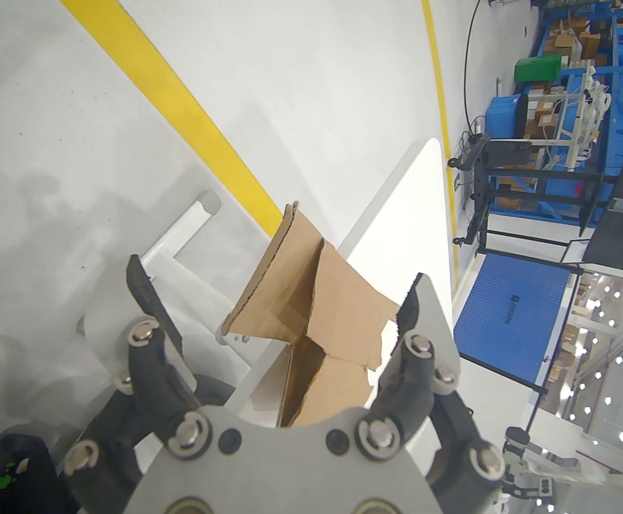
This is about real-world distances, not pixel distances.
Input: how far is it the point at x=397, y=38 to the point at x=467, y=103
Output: 1.23 meters
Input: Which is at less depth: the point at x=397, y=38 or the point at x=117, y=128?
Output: the point at x=117, y=128
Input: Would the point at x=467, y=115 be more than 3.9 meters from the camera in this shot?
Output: nope
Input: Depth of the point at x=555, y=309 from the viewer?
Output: 2.95 meters
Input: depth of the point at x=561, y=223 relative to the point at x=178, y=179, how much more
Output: 2.02 meters
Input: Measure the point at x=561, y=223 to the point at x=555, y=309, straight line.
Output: 1.02 meters
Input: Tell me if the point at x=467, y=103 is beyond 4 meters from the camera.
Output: nope
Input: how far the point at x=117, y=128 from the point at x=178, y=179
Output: 0.17 meters
